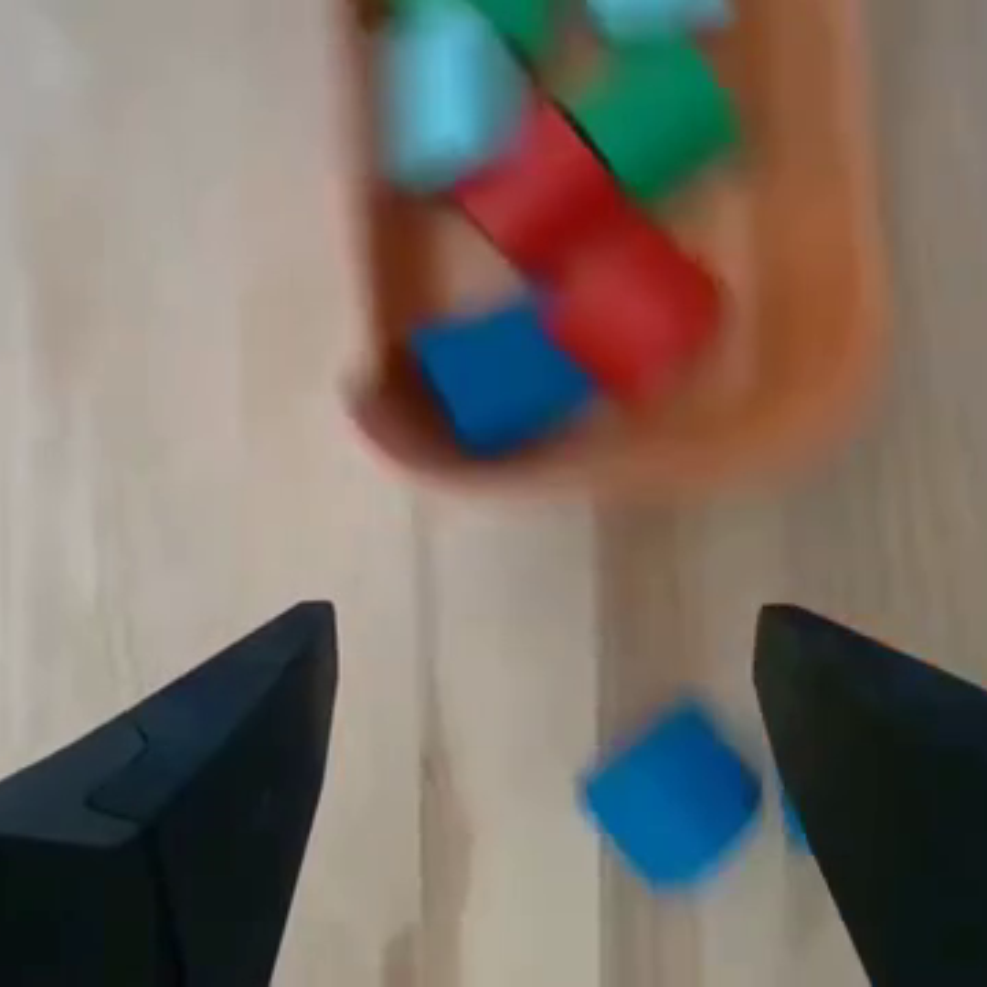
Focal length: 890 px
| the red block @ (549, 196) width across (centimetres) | 3 |
